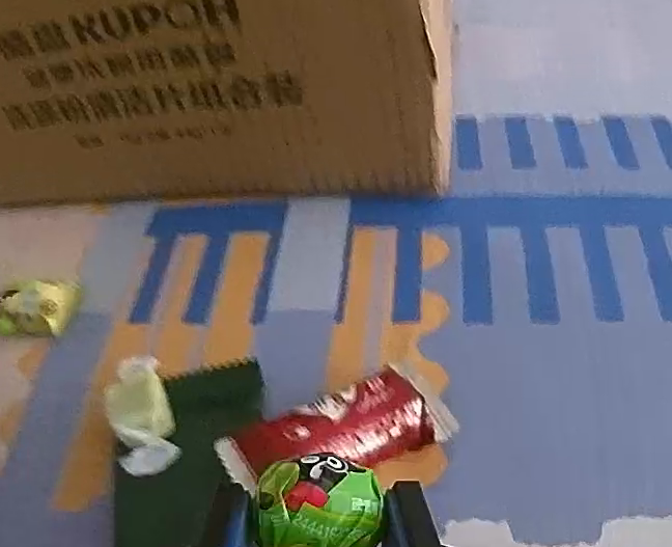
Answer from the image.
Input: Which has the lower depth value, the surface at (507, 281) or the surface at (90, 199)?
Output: The surface at (507, 281).
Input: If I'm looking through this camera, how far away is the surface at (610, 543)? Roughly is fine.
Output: 0.15 metres.
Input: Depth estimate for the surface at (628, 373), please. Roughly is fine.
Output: 0.18 metres.
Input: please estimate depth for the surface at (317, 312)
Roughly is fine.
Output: 0.22 metres.
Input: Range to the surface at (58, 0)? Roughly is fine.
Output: 0.20 metres.
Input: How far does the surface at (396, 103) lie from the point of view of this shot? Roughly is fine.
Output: 0.21 metres.
